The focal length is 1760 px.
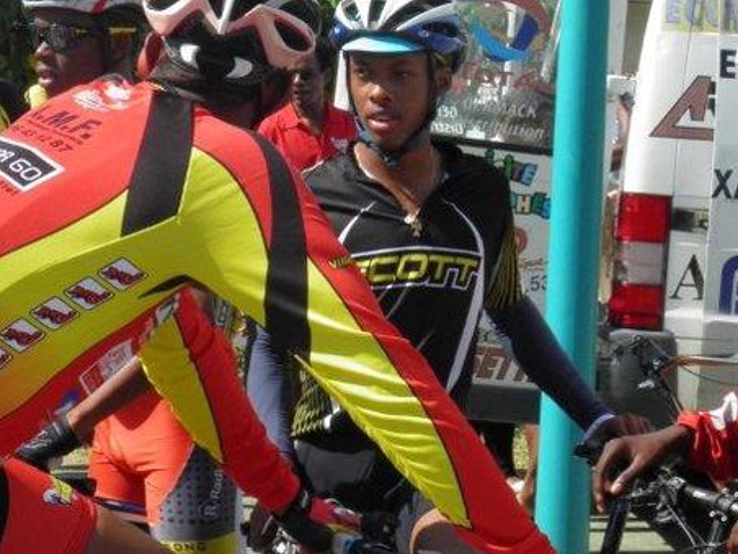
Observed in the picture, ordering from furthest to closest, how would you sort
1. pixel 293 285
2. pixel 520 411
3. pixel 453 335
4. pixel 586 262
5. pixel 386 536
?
pixel 520 411, pixel 586 262, pixel 453 335, pixel 386 536, pixel 293 285

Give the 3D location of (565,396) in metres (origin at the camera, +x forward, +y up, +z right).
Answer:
(3.94, -0.27, 0.44)

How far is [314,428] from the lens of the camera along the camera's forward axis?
388cm

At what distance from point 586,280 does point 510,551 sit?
9.48 ft

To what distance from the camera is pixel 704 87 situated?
25.4 feet

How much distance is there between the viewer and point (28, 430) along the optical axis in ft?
8.87

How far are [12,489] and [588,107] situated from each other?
2905 millimetres

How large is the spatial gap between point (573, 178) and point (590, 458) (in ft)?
6.03

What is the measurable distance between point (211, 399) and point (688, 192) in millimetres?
4828

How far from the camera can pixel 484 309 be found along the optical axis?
4.05 m

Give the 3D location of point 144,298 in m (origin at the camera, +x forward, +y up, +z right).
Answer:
(2.64, -0.03, -0.34)

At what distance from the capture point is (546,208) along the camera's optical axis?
7.92m

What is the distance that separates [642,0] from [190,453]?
589cm

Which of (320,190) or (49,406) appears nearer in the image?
(49,406)

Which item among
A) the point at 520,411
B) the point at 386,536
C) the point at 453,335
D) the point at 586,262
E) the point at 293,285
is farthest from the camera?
the point at 520,411

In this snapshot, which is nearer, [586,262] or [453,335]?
[453,335]

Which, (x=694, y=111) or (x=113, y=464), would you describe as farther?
(x=694, y=111)

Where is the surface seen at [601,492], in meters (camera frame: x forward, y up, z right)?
(3.68, -0.45, 0.48)

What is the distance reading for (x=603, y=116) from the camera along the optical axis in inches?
213

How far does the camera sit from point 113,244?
2578mm

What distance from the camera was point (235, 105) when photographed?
9.53 ft

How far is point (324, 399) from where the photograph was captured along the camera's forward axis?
12.6ft

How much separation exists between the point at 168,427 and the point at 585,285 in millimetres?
1810
